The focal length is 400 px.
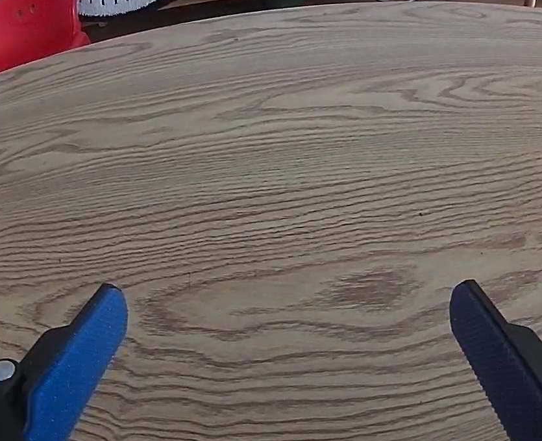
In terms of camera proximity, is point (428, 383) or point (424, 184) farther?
point (424, 184)

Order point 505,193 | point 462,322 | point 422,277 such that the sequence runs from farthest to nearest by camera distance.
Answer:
point 505,193 → point 422,277 → point 462,322

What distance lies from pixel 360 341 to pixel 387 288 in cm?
3.6

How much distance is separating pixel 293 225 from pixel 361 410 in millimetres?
120

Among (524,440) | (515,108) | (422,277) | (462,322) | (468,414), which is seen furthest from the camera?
(515,108)

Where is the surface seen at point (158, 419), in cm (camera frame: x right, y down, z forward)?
(-5.8, 10.4, 18.2)

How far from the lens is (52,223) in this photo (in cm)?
26.6

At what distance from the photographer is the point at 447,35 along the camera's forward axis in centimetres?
38.2

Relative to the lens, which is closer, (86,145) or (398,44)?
(86,145)

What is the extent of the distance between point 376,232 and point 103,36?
39.64 inches

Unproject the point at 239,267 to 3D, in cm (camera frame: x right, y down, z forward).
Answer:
(-1.9, 2.8, 23.4)

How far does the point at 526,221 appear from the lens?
23.0cm

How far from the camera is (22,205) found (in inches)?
11.02

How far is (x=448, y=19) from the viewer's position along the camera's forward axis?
1.331 ft

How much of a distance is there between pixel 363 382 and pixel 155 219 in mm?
166

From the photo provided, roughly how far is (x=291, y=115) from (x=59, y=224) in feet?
0.659

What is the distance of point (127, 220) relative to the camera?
262 mm

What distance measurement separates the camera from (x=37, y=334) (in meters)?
0.213

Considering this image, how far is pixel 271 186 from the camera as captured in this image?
0.885 ft

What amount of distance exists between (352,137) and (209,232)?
0.129m

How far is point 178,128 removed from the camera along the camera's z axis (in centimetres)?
31.6

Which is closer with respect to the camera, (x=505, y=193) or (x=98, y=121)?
(x=505, y=193)

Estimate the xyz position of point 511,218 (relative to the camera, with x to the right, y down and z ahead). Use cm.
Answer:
(16.0, 0.3, 23.2)
